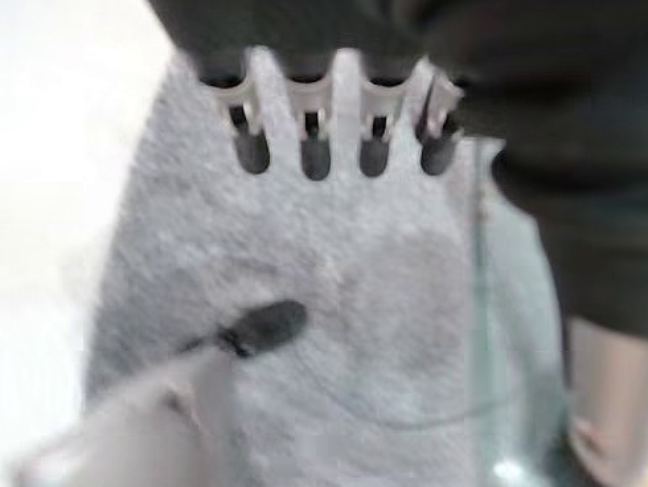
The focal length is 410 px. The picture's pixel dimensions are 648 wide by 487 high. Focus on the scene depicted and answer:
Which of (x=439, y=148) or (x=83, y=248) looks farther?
(x=83, y=248)

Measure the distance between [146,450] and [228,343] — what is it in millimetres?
325

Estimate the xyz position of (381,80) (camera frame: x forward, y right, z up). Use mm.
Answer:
(114, 16, 44)

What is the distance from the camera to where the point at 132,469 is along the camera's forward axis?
0.217 metres

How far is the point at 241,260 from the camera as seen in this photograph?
0.621 m

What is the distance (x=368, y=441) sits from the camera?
0.618 meters

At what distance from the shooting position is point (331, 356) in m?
0.624

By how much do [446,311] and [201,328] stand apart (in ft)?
1.256

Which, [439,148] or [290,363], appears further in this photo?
[290,363]

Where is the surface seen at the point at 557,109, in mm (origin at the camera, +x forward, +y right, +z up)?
(47, 27, 15)

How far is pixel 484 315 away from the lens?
2.226 feet

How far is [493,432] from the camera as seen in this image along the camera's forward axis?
0.657 metres

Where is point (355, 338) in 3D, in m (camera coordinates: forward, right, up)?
(0.634, 0.048, -0.147)

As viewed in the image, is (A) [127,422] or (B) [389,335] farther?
(B) [389,335]

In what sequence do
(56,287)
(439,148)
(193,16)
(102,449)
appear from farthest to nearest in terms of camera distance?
(56,287), (102,449), (439,148), (193,16)

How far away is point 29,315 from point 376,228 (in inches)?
19.54

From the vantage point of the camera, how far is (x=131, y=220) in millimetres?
601

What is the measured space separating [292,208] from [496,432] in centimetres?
49.7

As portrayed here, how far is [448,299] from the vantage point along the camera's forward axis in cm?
66.8

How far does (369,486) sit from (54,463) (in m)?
0.512

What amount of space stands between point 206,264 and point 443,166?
0.500 m

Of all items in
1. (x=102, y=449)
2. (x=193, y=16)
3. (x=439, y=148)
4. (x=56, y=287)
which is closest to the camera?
(x=193, y=16)

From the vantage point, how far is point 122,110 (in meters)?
0.615
